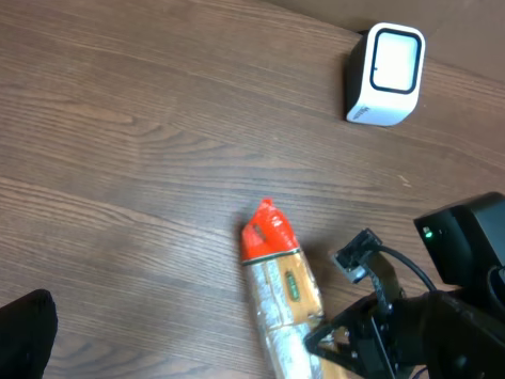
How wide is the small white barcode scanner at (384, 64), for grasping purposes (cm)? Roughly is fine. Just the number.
11

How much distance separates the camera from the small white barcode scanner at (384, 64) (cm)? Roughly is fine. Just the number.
48

